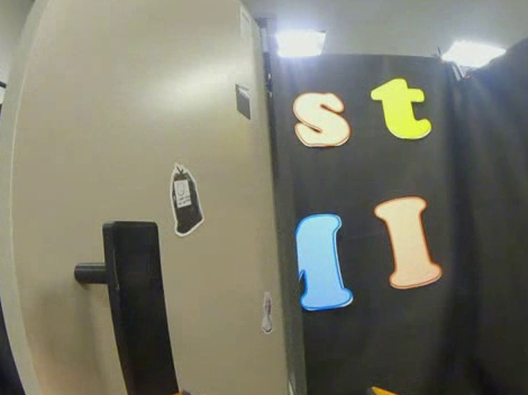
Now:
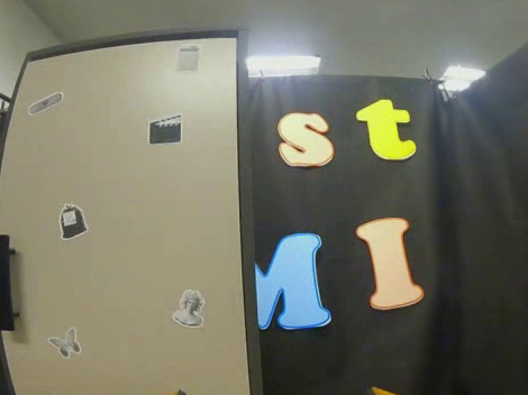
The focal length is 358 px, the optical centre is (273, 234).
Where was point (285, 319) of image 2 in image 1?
[308, 300]
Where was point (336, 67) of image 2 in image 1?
[349, 47]
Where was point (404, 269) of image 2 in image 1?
[423, 249]
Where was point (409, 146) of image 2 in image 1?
[424, 125]
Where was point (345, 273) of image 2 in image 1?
[365, 252]
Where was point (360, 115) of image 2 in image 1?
[374, 94]
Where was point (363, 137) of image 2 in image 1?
[378, 116]
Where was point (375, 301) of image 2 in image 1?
[395, 280]
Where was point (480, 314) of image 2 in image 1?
[495, 294]
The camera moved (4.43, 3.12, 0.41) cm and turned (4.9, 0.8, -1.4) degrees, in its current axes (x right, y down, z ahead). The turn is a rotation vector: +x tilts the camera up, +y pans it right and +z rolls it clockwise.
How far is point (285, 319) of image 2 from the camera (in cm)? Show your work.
Same point in image 1: (308, 300)
Lens distortion: too large to triangulate
Estimated depth ≈ 94.5 cm
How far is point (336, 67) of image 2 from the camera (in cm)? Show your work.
Same point in image 1: (349, 47)
Lens distortion: too large to triangulate
Estimated depth ≈ 258.4 cm
